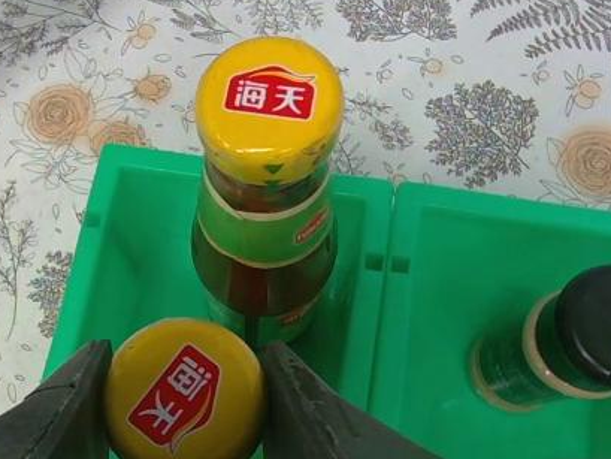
Prompt: Need depth of the spot at (x=239, y=210) from the camera. [meters]
Response: Depth: 0.166 metres.

Prompt: ok so the brown bottle at (x=184, y=425) and the short dark black-capped jar at (x=589, y=335), which one is further away from the camera in this shot
Response: the short dark black-capped jar

Prompt: distance from camera to the green bin at (x=387, y=208), in meters?
Response: Close to 0.261 metres.

Prompt: what depth is the spot at (x=347, y=239) at
[meters]
Response: The camera is 0.263 metres from the spot at (x=347, y=239).

Prompt: Which one is deeper in the image, the spot at (x=175, y=386) or the spot at (x=402, y=308)?
Response: I think the spot at (x=402, y=308).

Prompt: the spot at (x=526, y=355) further than 0.2 metres from cam
Write 1 for yes and 0 for no.
Response: 1

